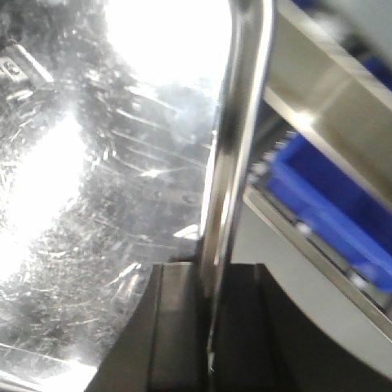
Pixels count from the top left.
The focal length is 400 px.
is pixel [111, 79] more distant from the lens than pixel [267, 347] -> Yep
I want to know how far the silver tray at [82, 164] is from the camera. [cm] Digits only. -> 14.6
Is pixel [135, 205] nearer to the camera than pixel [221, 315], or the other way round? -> pixel [221, 315]
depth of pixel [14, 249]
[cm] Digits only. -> 15.7
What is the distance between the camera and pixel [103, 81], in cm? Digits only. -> 13.8
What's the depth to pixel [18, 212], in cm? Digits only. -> 15.2
